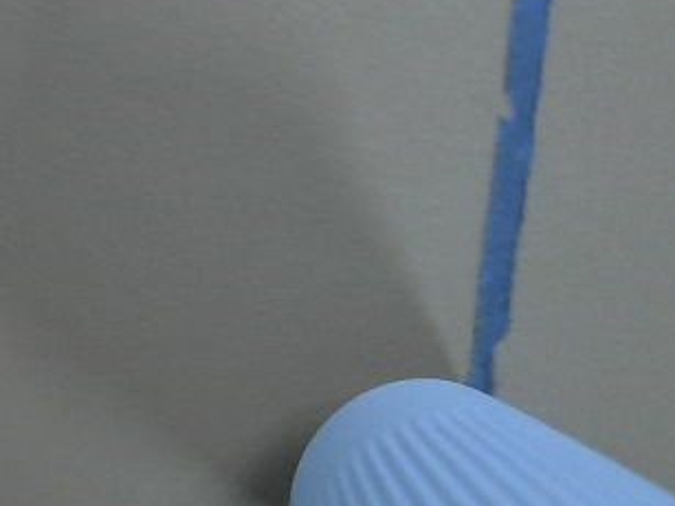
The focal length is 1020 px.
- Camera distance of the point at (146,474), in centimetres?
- approximately 24 centimetres
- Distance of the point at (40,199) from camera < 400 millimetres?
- yep
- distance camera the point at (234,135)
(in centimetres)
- approximately 23 centimetres
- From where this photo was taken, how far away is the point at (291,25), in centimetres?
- approximately 23 centimetres
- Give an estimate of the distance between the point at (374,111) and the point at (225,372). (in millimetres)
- approximately 71 millimetres
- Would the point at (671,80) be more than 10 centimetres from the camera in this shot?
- yep
